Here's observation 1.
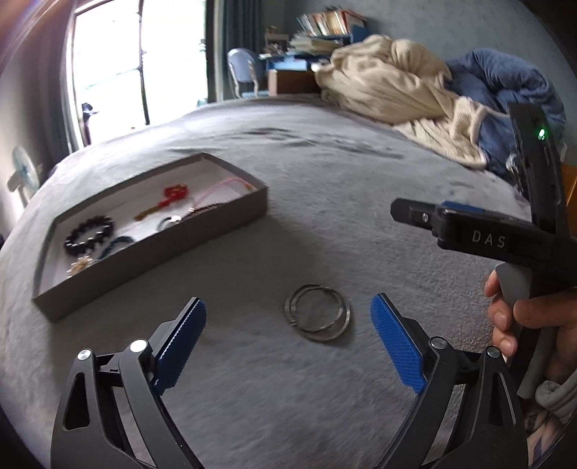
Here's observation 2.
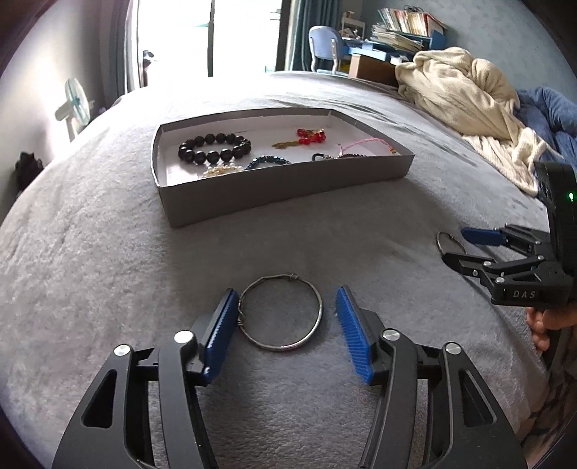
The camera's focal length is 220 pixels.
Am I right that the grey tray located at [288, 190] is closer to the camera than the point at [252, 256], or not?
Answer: no
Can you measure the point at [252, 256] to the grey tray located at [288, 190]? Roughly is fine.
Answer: 0.07 metres
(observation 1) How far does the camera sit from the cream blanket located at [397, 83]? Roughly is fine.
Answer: 0.66 metres
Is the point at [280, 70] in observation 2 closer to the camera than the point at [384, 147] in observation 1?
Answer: no
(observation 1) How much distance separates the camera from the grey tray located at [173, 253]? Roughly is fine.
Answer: 0.20 metres
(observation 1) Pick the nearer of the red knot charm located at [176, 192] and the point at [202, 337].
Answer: the point at [202, 337]
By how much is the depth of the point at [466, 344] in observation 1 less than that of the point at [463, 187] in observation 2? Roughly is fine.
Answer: 0.16 metres
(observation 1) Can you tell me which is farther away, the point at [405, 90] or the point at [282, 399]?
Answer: the point at [405, 90]
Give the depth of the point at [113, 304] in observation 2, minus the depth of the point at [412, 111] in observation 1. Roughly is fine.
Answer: -0.60 metres
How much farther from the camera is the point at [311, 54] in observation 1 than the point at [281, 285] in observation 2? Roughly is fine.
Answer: 0.88 metres
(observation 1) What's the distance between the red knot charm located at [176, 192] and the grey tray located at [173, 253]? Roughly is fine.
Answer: 0.13 metres
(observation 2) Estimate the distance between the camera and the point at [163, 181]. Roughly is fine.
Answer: 0.18 metres
